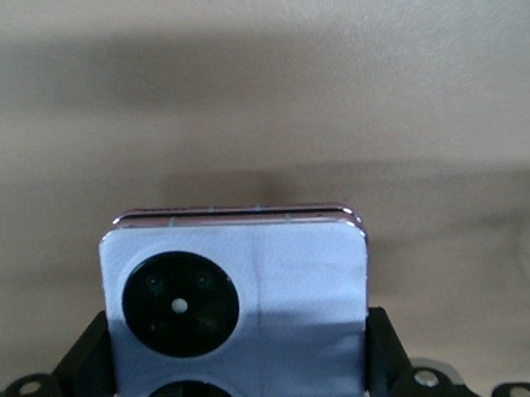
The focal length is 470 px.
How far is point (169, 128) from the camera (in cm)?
19.0
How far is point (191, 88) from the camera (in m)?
0.186
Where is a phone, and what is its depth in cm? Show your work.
Pixel: (237, 304)
Edges: (109, 322), (365, 322)
Span in the image = 365 - 109 = 256 px
True span ≈ 7.2 cm
Depth = focal length · true span / span in the image = 470 · 7.2 / 256 = 13.2 cm
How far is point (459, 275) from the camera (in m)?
0.204
